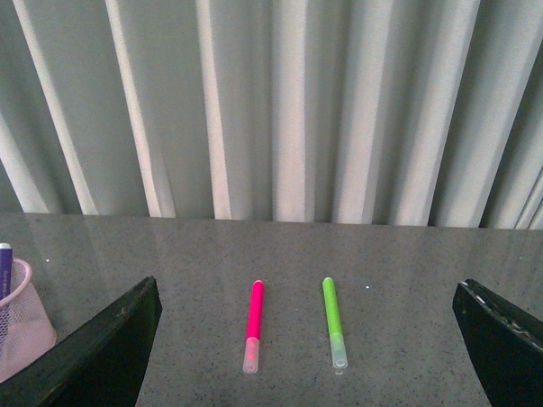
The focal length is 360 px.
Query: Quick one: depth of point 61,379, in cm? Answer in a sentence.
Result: From the lens, point 61,379 is about 6.2 centimeters away.
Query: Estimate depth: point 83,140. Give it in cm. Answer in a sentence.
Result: Measured from the camera, point 83,140 is 60.4 centimeters away.
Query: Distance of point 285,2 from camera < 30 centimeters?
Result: No
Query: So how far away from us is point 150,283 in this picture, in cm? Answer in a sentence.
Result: In camera coordinates, point 150,283 has a depth of 9.5 centimeters.
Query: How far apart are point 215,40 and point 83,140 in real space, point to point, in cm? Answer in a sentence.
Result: A string stretched from point 215,40 to point 83,140 would measure 28.7 centimeters.
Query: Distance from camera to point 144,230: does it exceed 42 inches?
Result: No
